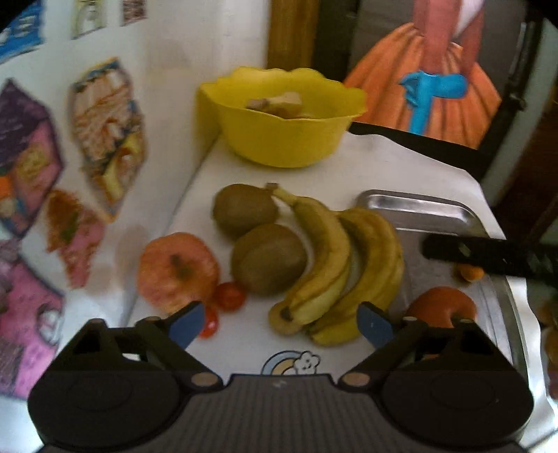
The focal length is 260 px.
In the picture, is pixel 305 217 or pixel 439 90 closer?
pixel 305 217

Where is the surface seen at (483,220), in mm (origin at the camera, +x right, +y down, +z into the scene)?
(338, -36, 332)

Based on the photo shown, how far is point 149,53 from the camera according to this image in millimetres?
153

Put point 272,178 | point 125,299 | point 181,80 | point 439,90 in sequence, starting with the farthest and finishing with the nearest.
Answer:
point 439,90
point 272,178
point 181,80
point 125,299

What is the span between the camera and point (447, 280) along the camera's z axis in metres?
0.25

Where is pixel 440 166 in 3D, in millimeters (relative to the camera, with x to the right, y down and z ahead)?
(313, -148, 420)

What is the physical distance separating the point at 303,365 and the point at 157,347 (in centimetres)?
14.7

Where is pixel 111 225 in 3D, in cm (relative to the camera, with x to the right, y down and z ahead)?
(-12.2, -1.2, 15.6)

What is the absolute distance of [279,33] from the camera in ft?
1.03

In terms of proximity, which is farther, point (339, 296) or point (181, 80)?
point (181, 80)

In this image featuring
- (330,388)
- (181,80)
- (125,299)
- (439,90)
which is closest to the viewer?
(330,388)

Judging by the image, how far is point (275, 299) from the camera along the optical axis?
225 mm

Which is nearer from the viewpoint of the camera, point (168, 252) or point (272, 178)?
point (168, 252)

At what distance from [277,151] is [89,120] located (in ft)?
0.72

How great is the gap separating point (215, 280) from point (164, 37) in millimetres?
230

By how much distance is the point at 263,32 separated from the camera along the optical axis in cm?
32.0

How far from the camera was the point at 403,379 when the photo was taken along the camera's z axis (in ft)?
0.18

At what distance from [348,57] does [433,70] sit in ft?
0.88

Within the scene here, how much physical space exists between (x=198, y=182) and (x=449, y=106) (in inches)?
31.30

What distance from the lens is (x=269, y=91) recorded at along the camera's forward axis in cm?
36.8

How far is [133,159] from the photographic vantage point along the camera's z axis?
6.82 inches

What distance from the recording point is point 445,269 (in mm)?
260

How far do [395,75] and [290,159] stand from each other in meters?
0.53
